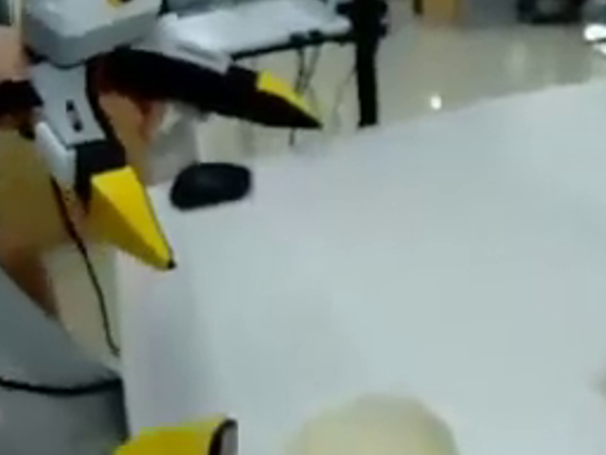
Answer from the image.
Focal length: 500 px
The surface at (x=336, y=239) nearer to the lens than the surface at (x=81, y=64)? (yes/no)
no
The surface at (x=199, y=111) nearer to the lens than the surface at (x=239, y=317)? (yes/no)
yes
The surface at (x=555, y=130) nearer to the lens than the surface at (x=81, y=27)? (yes/no)
no
Give me the range from the camera to the surface at (x=121, y=425).
32.2 centimetres
